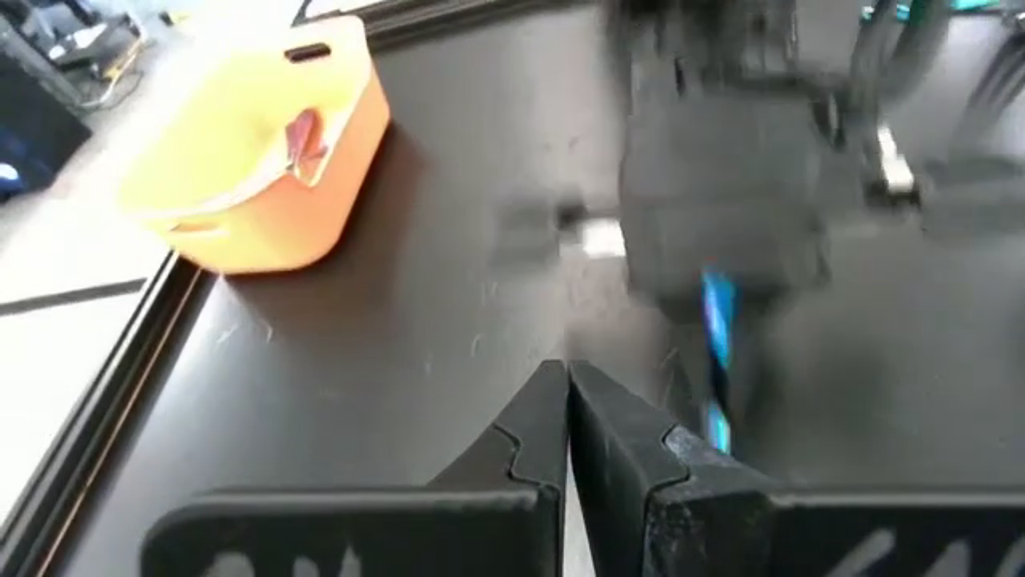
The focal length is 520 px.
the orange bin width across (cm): 20
